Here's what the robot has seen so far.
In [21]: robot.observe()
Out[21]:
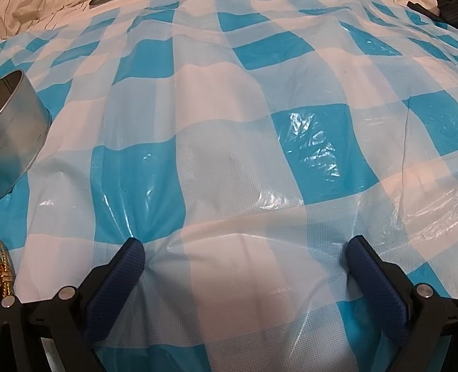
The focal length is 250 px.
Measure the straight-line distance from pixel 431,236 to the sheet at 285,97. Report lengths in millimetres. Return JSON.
{"answer_mm": 113}

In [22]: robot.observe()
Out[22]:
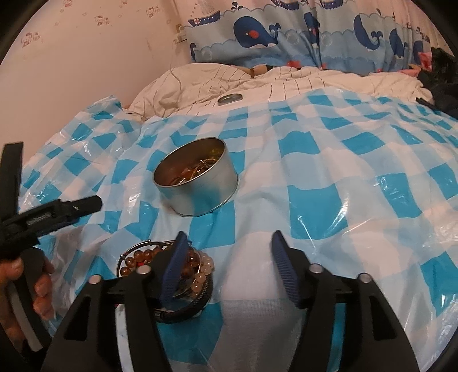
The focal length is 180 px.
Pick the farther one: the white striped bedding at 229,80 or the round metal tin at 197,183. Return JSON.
{"answer": "white striped bedding"}

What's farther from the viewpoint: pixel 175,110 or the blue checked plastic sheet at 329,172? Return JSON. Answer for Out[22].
{"answer": "pixel 175,110"}

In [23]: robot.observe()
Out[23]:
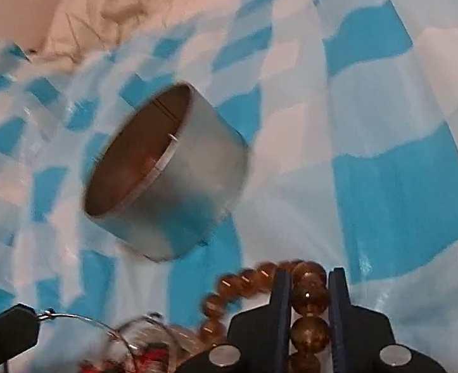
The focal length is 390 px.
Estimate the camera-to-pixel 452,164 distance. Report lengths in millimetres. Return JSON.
{"answer_mm": 125}

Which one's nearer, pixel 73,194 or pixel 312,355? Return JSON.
{"answer": "pixel 312,355"}

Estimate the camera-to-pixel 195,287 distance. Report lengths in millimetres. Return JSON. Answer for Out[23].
{"answer_mm": 196}

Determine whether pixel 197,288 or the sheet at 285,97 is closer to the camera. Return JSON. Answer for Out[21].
{"answer": "pixel 197,288"}

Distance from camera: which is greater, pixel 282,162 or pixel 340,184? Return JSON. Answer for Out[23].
{"answer": "pixel 282,162"}

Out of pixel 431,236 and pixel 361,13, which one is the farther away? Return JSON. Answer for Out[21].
{"answer": "pixel 361,13"}

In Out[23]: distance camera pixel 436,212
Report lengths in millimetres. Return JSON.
{"answer_mm": 121}

